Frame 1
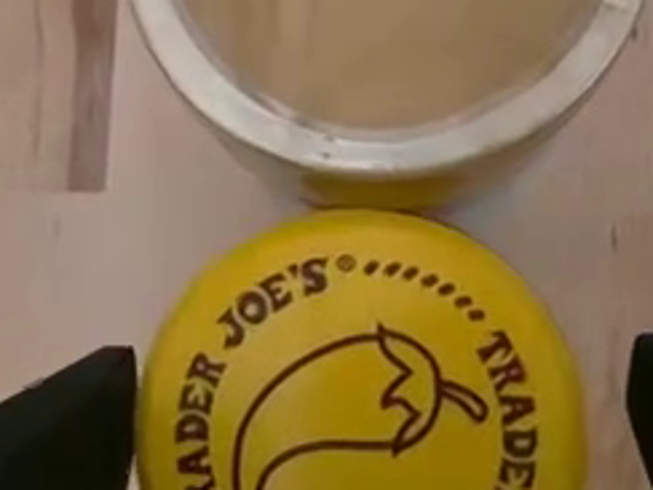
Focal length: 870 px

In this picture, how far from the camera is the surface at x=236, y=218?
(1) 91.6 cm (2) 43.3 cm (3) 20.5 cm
(3)

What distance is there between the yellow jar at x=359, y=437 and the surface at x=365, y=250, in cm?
1.9 cm

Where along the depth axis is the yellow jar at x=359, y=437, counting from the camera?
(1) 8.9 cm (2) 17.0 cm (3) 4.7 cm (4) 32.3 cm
(1)

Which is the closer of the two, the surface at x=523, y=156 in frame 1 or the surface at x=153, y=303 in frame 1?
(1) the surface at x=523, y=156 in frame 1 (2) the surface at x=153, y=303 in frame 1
(1)

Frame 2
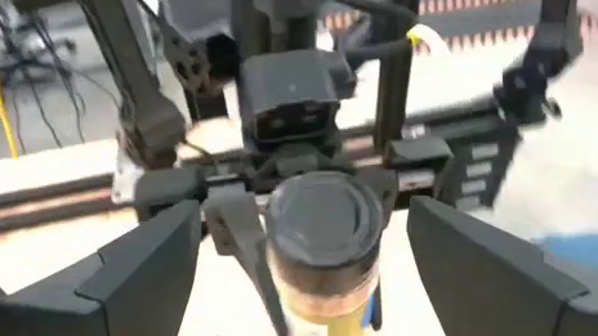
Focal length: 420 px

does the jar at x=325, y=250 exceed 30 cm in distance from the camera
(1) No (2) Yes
(1)

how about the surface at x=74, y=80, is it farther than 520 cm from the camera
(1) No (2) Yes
(1)

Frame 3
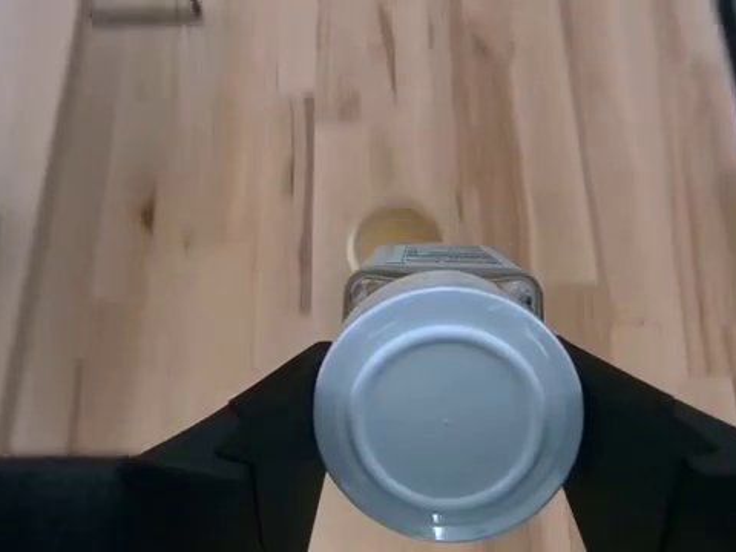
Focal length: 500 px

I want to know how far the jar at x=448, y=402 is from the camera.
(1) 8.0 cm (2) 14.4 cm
(1)

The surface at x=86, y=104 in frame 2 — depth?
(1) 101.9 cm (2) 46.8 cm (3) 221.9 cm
(3)

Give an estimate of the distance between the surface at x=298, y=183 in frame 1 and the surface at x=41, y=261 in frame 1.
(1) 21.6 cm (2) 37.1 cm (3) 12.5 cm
(3)

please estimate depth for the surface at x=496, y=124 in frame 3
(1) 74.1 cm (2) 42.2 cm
(2)

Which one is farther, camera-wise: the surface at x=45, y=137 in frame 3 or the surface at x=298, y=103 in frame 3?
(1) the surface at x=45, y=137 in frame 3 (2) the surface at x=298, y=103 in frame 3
(2)

